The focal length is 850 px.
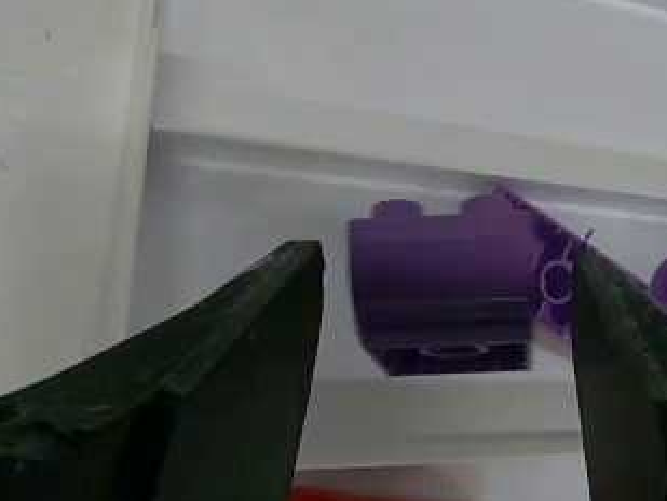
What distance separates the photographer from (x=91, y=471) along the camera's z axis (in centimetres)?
7.0

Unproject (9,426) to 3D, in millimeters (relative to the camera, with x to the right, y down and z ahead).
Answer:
(-26, 14, 76)

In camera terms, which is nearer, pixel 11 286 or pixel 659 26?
pixel 11 286

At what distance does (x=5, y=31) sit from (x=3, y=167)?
3.6 centimetres

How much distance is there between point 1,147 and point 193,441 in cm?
16.0

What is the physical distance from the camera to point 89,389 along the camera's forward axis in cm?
8.9

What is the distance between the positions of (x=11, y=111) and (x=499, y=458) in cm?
17.4

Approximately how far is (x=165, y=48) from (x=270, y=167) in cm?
4.4

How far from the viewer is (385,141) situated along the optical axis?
0.861ft

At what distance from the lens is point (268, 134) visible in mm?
250

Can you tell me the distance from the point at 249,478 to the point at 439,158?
0.168m

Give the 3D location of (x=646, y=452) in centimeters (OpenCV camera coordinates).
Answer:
(3.2, 2.1, 8.5)

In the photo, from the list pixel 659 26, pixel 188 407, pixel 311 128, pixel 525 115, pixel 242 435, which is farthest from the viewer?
pixel 659 26

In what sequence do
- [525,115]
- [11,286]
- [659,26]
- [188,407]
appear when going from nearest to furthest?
[188,407], [11,286], [525,115], [659,26]

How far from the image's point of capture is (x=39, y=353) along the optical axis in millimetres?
232

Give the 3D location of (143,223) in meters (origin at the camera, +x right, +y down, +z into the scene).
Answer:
(-0.050, -0.008, 0.239)

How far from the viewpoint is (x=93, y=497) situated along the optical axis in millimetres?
71

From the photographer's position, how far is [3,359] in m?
0.229

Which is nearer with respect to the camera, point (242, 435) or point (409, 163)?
point (242, 435)

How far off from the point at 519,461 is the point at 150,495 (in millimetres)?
210

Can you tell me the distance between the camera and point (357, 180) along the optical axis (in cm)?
25.9

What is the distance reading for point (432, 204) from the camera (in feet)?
0.875
